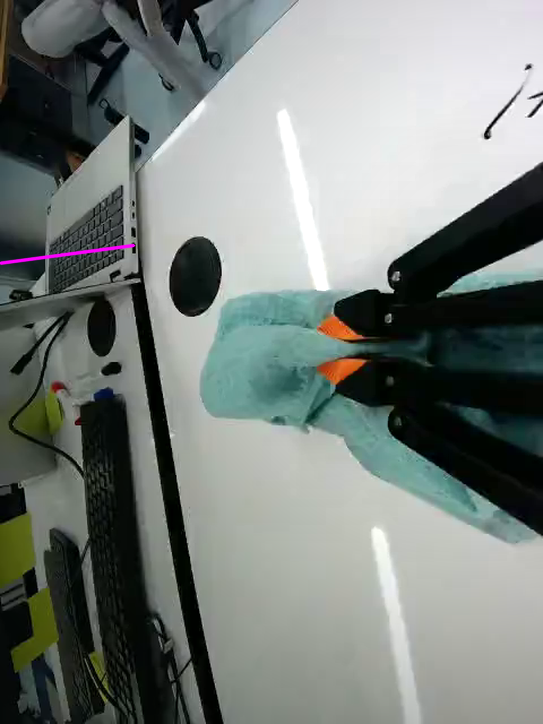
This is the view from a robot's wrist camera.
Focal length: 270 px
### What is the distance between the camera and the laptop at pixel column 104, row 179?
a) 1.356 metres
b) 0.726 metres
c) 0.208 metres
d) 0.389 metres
d

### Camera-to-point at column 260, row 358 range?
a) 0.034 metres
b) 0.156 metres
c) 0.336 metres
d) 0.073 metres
b

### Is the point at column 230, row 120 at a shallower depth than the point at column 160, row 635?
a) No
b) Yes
b

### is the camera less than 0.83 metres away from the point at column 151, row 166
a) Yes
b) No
a

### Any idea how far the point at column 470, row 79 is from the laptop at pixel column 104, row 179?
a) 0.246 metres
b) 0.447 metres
b

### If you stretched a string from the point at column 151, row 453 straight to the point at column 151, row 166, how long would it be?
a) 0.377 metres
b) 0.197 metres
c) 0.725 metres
a

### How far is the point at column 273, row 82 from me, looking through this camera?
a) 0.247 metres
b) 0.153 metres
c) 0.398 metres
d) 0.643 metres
a

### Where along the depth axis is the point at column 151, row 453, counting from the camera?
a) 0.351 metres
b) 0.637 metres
a

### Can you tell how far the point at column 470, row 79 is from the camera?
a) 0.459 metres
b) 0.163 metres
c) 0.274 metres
b

